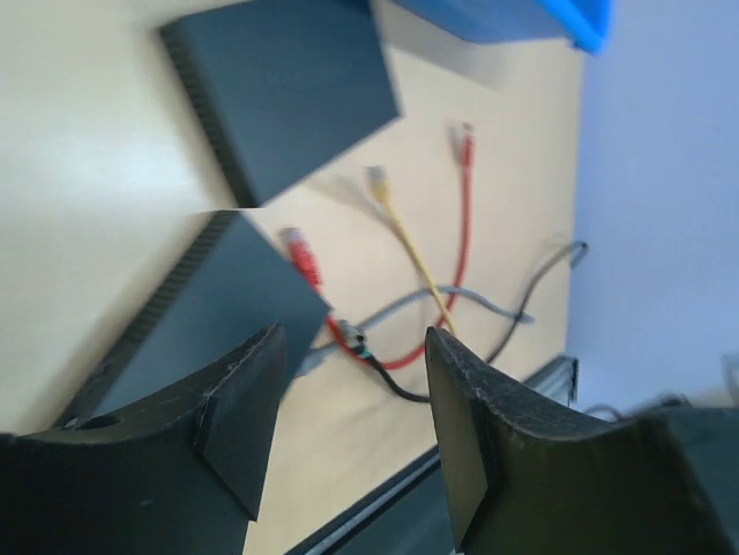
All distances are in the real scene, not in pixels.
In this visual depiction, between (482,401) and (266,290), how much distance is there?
0.200 metres

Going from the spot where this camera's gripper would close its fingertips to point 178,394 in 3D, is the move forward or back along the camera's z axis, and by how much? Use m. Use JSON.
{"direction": "back", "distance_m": 0.062}

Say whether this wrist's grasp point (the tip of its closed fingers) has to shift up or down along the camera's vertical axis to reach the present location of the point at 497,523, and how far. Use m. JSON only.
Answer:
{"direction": "down", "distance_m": 0.020}

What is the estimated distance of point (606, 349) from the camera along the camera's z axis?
0.850m

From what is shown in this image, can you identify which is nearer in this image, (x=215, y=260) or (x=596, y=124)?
(x=215, y=260)

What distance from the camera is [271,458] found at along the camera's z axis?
310 mm

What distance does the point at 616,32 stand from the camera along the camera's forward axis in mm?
773

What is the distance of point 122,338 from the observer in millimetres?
222

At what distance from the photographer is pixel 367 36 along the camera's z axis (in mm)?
311

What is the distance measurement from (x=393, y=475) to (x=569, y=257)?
0.590 metres

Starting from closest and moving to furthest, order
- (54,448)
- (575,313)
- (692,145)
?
(54,448) → (692,145) → (575,313)

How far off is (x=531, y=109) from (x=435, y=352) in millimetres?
613

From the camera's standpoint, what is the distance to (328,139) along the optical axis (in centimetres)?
29.1

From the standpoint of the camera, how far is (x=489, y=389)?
8.9cm

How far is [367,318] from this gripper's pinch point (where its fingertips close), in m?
0.232

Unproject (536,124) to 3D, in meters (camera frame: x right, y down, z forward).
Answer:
(0.236, -0.230, 0.649)

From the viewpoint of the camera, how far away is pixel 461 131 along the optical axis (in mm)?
479

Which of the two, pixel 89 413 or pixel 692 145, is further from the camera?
pixel 692 145

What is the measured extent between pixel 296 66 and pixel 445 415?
23.3 cm

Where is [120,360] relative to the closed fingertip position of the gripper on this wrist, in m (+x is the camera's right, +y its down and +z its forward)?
(-0.113, 0.020, 0.062)

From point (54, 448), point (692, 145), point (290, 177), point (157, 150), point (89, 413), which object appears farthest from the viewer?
point (692, 145)

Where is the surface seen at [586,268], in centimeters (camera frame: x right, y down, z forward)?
(40.3, -2.9, 85.0)

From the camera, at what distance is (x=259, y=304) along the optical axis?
0.858ft

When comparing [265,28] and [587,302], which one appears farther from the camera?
[587,302]

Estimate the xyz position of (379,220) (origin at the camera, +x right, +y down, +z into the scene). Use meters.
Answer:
(0.006, -0.054, 0.381)

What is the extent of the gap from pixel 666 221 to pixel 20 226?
86.7 cm

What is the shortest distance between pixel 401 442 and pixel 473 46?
1.374 ft
